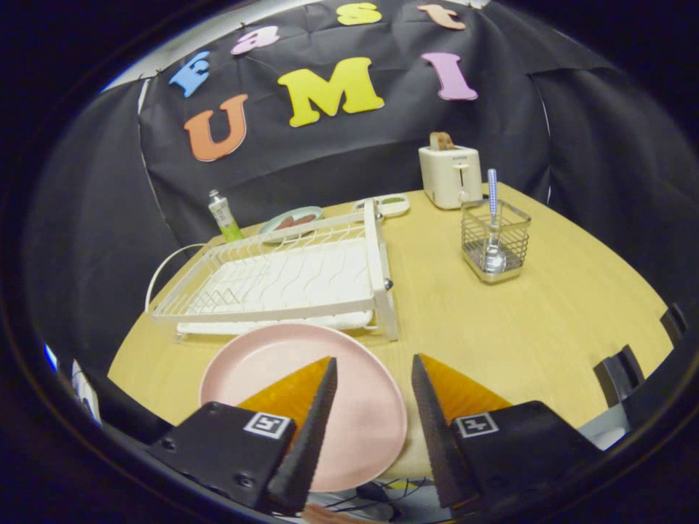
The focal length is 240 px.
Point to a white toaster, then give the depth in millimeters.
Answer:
[449,175], 458 millimeters

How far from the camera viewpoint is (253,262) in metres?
0.497

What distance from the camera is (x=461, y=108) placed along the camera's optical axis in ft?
1.929

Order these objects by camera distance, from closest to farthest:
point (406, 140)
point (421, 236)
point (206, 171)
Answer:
point (421, 236), point (406, 140), point (206, 171)

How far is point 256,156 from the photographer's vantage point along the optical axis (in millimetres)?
761

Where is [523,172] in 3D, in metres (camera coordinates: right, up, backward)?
(0.685, 0.427, -0.682)

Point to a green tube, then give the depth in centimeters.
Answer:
(223, 216), 63.0 centimeters

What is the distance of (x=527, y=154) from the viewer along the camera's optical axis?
0.632 m

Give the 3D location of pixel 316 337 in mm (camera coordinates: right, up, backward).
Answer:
(-38, -94, -244)

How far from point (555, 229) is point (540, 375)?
37.7 centimetres

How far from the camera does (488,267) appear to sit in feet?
0.933

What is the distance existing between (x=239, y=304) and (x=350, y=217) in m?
0.269

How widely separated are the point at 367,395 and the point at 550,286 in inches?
11.49

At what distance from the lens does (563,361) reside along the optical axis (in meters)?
0.141

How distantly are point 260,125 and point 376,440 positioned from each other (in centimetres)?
100.5

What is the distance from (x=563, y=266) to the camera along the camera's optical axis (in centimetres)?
25.4

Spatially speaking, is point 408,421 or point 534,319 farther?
point 534,319

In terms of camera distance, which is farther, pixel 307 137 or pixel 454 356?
pixel 307 137

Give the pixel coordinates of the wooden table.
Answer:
(523, 327)

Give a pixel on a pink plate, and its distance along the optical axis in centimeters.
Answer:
(283, 364), 23.5 centimeters

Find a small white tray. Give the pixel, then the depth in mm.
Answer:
(389, 204), 598 mm

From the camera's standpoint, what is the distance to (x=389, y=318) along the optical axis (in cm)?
22.4

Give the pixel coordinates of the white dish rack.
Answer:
(283, 281)
